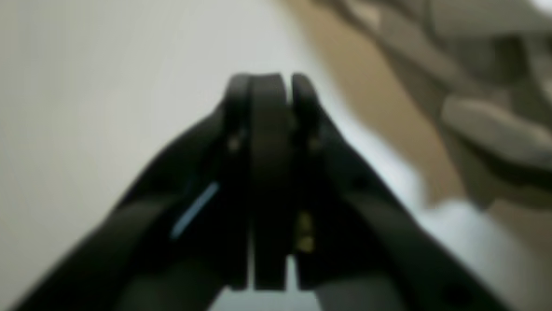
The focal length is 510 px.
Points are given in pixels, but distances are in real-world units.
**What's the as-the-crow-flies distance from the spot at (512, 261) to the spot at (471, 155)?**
5.5 cm

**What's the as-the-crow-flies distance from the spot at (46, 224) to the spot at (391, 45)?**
18.3 cm

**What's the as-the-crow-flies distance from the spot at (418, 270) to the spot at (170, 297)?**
3.8 cm

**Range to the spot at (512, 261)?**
25.0 cm

